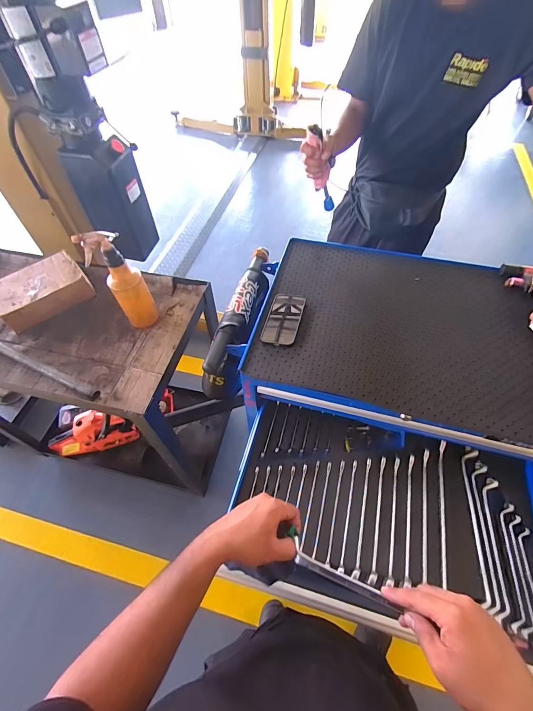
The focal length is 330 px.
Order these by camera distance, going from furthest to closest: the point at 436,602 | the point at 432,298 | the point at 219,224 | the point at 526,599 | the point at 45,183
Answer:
the point at 219,224
the point at 45,183
the point at 432,298
the point at 526,599
the point at 436,602

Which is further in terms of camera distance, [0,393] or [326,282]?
[0,393]

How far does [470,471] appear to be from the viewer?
697 millimetres

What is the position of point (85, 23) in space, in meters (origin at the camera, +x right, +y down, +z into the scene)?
(-0.470, -0.863, 0.855)

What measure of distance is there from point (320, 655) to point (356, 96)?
1320 millimetres

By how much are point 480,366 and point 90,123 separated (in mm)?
1295

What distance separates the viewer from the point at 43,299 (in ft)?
3.028

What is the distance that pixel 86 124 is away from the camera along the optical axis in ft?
3.374

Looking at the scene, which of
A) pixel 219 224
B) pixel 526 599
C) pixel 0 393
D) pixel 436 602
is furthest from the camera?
pixel 219 224

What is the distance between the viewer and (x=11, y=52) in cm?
88.3

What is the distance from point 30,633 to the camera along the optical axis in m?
1.162

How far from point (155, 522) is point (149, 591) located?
4.153 ft

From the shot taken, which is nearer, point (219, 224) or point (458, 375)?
point (458, 375)

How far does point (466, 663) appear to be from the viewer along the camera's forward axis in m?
0.311

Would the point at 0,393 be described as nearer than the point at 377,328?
No

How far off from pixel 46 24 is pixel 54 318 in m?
0.744

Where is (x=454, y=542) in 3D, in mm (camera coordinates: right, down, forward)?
(358, 357, 627)

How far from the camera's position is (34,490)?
1.531 meters

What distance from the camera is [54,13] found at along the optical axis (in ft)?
2.746

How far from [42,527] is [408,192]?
1902 mm

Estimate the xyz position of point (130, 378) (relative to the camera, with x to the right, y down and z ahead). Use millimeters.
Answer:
(-349, 58, 842)

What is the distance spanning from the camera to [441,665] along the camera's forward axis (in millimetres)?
321

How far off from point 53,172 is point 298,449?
1256 mm
